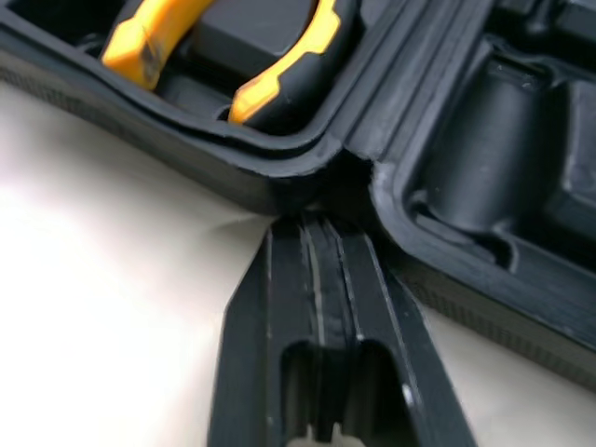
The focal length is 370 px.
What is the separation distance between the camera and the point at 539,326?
6.5 centimetres

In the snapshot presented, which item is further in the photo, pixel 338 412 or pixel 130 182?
pixel 130 182

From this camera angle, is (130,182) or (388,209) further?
(130,182)

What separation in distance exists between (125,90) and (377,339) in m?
0.07

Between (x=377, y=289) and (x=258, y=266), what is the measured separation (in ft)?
0.07

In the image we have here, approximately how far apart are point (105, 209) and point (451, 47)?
99 mm

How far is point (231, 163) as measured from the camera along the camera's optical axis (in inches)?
2.79

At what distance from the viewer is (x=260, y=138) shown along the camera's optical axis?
7.1 centimetres

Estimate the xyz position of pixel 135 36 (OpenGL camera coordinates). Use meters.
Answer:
(-0.039, 0.044, -0.087)

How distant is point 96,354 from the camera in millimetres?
83

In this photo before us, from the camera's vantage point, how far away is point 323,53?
0.09 meters

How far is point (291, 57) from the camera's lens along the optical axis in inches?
3.38

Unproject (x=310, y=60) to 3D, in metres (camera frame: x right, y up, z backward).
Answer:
(0.003, 0.038, -0.086)

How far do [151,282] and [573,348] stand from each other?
0.300ft

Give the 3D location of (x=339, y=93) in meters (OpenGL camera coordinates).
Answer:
(0.009, 0.028, -0.080)

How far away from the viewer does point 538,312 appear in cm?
6.4

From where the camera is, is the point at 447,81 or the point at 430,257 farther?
the point at 447,81

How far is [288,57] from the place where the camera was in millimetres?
86

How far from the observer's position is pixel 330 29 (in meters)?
0.09

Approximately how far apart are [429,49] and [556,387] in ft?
0.29

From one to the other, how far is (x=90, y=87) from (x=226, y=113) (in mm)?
33
